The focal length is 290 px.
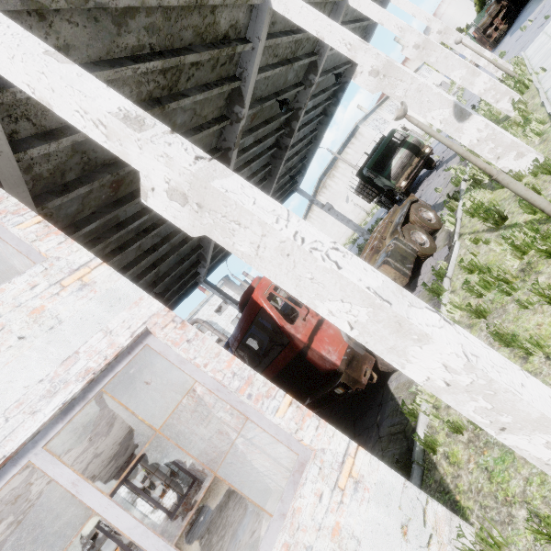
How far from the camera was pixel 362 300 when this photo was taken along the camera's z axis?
2458 mm

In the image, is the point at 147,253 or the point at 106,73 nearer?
the point at 106,73

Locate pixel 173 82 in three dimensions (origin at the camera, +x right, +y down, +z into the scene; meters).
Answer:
(-2.40, -4.55, 7.07)

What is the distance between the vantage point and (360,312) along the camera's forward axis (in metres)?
2.55

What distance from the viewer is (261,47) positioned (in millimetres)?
8318

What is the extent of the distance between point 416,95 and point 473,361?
7.19 metres

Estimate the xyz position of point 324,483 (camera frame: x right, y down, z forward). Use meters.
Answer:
(0.48, 2.04, 2.83)

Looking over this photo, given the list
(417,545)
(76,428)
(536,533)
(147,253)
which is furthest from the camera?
(147,253)

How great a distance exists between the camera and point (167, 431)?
7139 millimetres

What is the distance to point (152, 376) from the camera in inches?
174

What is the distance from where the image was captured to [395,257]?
313 inches

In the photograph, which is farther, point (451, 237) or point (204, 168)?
point (451, 237)

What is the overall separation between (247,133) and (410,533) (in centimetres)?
1275

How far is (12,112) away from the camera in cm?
465

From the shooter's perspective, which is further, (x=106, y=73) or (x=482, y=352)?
(x=106, y=73)

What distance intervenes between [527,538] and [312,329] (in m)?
3.90

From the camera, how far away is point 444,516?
9.87 ft

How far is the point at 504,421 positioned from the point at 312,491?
1.84m

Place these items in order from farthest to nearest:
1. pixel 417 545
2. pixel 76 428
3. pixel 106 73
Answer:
pixel 106 73, pixel 76 428, pixel 417 545

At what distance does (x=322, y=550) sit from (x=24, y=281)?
12.5ft

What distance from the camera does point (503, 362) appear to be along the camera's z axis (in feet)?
7.95

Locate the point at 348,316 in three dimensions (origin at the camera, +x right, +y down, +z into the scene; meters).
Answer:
(0.67, 0.38, 2.66)

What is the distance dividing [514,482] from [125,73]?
825 centimetres
